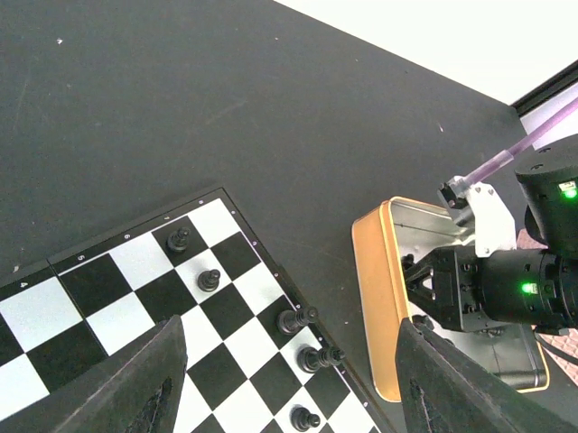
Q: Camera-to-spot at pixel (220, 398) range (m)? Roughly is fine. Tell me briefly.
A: 0.23 m.
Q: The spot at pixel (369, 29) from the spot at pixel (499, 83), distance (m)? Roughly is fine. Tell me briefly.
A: About 0.35 m, straight-line.
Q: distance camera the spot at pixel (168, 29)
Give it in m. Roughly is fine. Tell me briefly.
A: 0.37 m from the camera.
